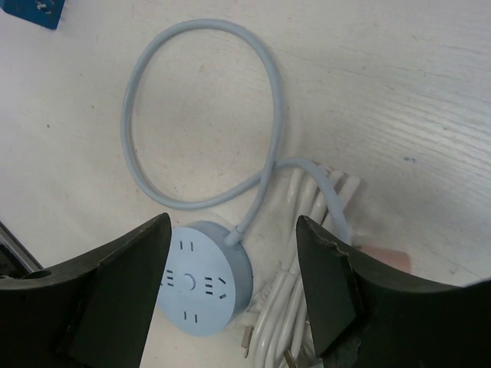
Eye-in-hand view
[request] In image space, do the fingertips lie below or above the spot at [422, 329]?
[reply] above
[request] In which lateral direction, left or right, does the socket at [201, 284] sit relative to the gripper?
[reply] left
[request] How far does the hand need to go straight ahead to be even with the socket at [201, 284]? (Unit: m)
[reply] 0.02 m
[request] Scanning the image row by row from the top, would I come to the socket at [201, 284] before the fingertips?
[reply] no
